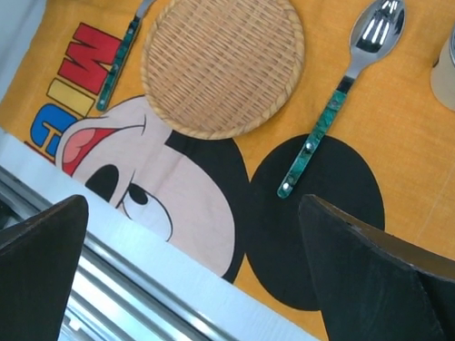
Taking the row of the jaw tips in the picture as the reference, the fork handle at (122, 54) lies above it.
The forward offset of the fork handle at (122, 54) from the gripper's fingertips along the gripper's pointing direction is 29 centimeters.
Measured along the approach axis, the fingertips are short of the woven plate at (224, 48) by 26 centimeters.
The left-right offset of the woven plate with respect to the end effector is 3 centimeters right.
